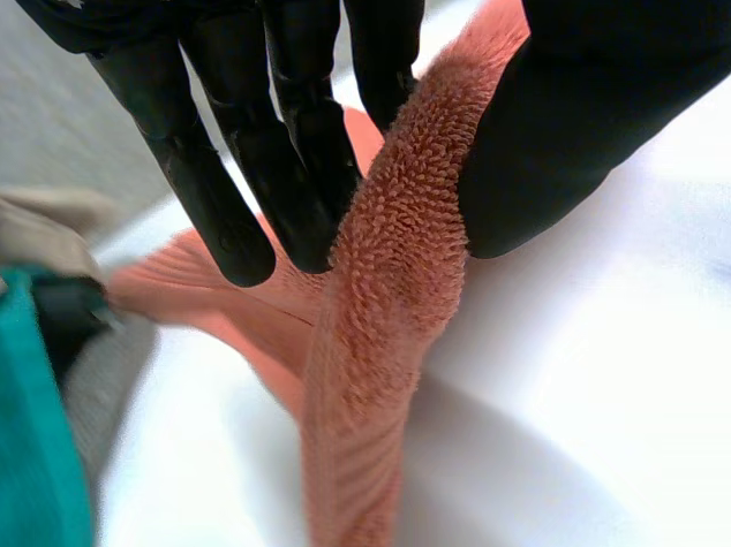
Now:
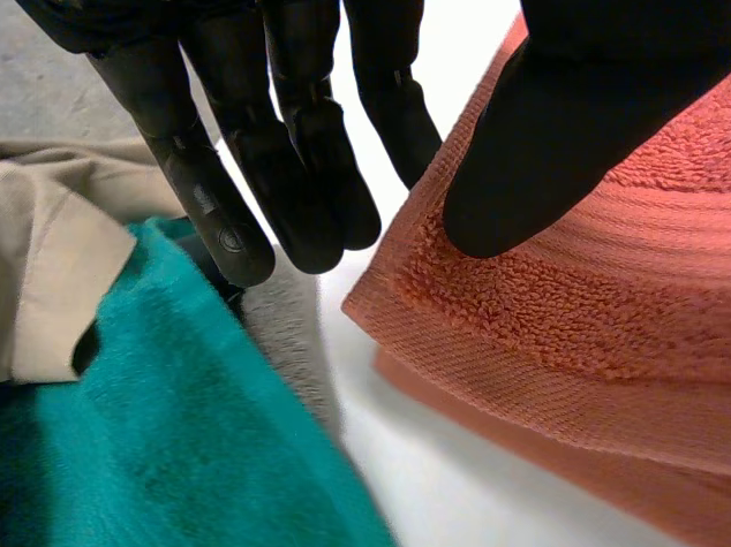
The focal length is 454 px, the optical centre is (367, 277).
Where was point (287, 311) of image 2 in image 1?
[106, 371]
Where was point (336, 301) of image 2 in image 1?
[156, 374]
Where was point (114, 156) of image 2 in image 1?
[30, 209]
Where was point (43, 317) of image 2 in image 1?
out of view
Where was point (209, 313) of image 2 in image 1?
[29, 356]
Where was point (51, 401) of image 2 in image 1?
out of view
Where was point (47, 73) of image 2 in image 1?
[19, 115]
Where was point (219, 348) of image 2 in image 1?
[25, 384]
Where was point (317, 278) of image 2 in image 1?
[154, 351]
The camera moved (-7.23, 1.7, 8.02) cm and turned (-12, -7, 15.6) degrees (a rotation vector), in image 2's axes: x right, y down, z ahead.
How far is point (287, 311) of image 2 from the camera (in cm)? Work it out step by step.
In image 1: (106, 371)
Lens distortion: small
Corrected for the turn = (106, 371) rotated by (12, 7, -15.6) degrees = (201, 327)
Disparity in x = 201 − 287 = -86 px
Pixels from centre = 201 − 367 = -166 px
Depth = (focal length × move right − pixels from centre × move ahead) / disparity = (454 × (-7.23) − (-166) × 8.02) / (-86) = (-3282.42 − (-1331.32)) / (-86) = -1951.1 / (-86) = 22.7 cm
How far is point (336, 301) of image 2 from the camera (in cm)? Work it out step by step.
In image 1: (156, 374)
Lens distortion: small
Corrected for the turn = (156, 374) rotated by (12, 7, -15.6) degrees = (244, 318)
Disparity in x = 244 − 336 = -92 px
Pixels from centre = 244 − 367 = -123 px
Depth = (focal length × move right − pixels from centre × move ahead) / disparity = (454 × (-7.23) − (-123) × 8.02) / (-92) = (-3282.42 − (-986.46)) / (-92) = -2295.96 / (-92) = 25.0 cm
